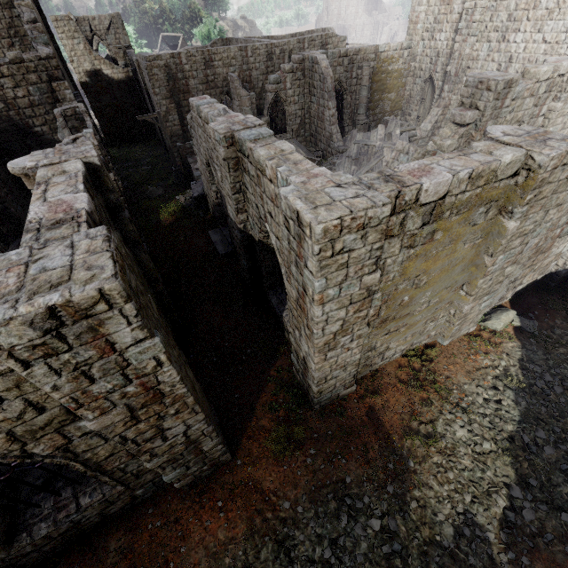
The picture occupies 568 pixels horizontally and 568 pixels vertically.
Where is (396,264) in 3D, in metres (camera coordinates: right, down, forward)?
(2.27, -0.39, 5.75)

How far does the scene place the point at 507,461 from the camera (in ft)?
21.8

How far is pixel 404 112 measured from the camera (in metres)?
25.8

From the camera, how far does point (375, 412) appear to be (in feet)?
25.7

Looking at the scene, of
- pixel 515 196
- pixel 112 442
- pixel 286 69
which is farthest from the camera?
pixel 286 69

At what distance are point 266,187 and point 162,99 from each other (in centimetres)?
1998

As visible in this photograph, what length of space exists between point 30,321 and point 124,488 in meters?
5.34

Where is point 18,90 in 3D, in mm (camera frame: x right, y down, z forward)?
(-14375, -10488, 15359)

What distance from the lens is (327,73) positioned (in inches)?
749

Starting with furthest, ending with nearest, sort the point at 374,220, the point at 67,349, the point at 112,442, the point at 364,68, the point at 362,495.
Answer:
1. the point at 364,68
2. the point at 362,495
3. the point at 112,442
4. the point at 374,220
5. the point at 67,349

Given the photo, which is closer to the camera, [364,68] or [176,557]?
[176,557]

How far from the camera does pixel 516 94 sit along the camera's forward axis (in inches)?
442

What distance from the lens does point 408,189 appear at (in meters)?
4.58

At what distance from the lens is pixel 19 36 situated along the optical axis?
2016cm

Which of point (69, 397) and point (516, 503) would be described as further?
point (516, 503)

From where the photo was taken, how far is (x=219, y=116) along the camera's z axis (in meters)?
8.78

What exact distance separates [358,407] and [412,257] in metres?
4.60

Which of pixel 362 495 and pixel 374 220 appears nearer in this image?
pixel 374 220

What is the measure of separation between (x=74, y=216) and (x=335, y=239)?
377cm

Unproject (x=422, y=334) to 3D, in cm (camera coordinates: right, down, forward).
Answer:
(420, 153, 864)

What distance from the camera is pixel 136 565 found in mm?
5984

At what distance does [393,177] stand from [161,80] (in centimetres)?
2222

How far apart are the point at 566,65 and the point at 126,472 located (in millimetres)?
19997
